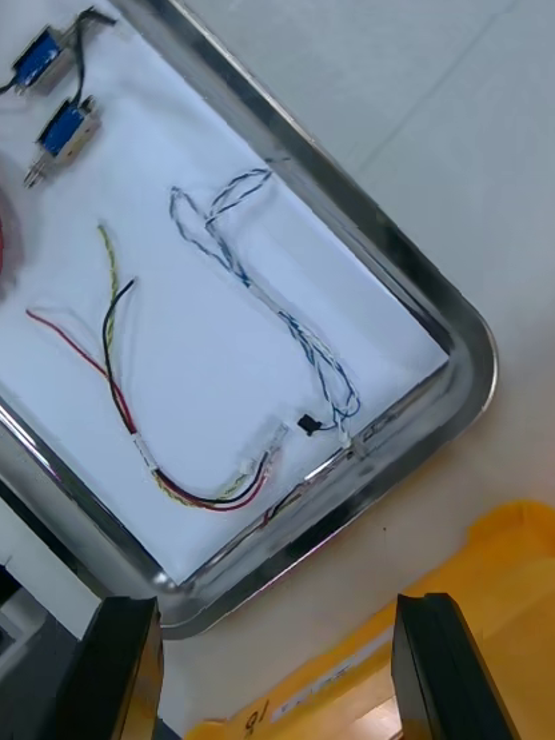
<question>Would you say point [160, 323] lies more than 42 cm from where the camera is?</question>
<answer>no</answer>
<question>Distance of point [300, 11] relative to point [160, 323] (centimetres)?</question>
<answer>16.5 cm</answer>
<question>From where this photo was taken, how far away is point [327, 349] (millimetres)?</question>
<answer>269 mm</answer>
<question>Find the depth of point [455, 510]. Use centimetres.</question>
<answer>28.1 cm</answer>
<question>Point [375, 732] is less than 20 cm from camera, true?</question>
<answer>no</answer>
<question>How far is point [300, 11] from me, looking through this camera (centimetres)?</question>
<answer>23.5 cm</answer>
